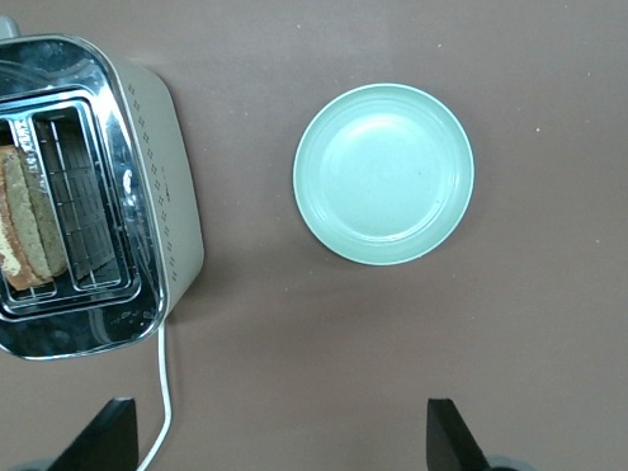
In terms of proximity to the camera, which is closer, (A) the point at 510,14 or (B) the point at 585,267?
(A) the point at 510,14

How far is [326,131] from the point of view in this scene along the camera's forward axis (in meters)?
0.54

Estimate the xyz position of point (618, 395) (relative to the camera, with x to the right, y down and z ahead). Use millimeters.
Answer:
(388, 203, 625)

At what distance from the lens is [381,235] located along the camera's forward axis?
0.56 metres

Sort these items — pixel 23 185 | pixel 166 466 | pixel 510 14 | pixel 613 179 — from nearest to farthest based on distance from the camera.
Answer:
1. pixel 23 185
2. pixel 510 14
3. pixel 613 179
4. pixel 166 466

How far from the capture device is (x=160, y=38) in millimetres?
524

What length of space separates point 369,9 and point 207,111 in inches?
8.23

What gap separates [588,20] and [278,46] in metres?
0.35

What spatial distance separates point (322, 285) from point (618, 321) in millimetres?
370

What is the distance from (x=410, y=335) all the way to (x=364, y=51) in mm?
336

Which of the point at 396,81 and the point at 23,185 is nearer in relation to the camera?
the point at 23,185

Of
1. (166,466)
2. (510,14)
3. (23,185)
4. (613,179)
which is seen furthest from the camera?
(166,466)

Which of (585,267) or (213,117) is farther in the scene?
(585,267)

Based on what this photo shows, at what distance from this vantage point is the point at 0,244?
1.082 feet

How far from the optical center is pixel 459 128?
529mm

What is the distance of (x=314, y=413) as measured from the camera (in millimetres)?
614

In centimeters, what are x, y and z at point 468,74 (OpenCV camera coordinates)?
(17.3, -18.0, 54.3)

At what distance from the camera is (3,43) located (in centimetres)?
35.1

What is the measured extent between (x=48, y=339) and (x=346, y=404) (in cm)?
35.8

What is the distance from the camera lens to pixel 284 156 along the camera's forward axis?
1.815ft

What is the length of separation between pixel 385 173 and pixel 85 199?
30.9cm

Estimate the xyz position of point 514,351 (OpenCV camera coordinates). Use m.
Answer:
(0.248, 0.142, 0.608)

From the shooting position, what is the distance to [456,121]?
526 millimetres
